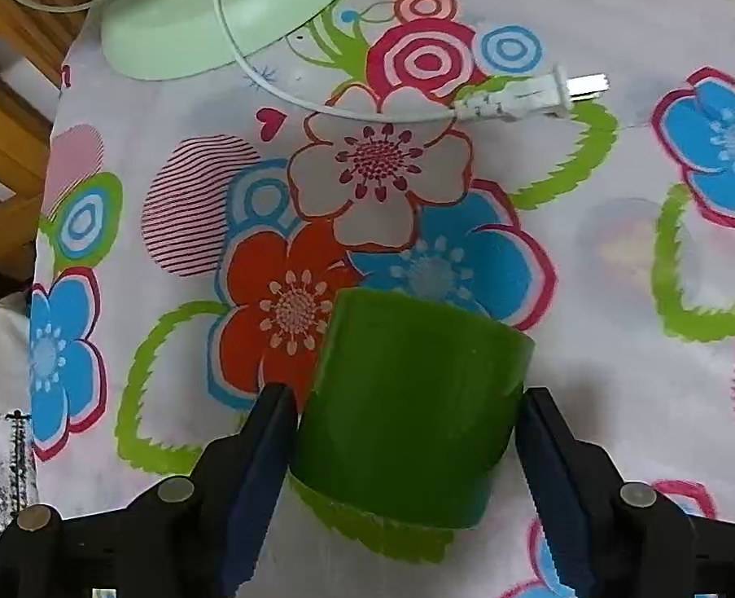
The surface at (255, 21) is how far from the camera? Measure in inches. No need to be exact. 8 inches
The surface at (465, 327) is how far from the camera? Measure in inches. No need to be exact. 4 inches
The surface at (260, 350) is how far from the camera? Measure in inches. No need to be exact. 7 inches
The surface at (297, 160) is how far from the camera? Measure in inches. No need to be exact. 7 inches
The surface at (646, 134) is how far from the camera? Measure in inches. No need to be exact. 6 inches
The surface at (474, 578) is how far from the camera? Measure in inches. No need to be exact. 5 inches
